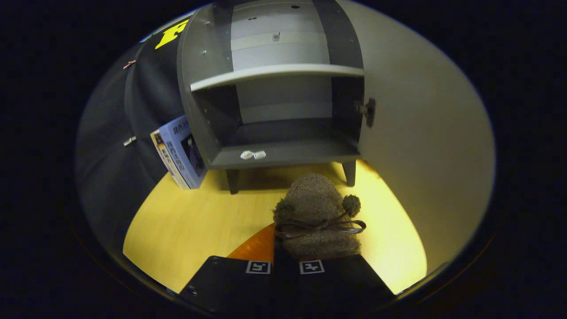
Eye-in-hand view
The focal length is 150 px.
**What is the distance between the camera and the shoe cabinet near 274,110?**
about 51.8 centimetres

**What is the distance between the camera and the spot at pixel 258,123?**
about 52.1 centimetres

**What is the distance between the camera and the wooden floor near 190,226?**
about 28.0 centimetres

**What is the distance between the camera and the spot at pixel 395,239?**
about 19.4 centimetres

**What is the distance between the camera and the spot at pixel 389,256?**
about 16.7 centimetres

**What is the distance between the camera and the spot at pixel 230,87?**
about 38.0 centimetres

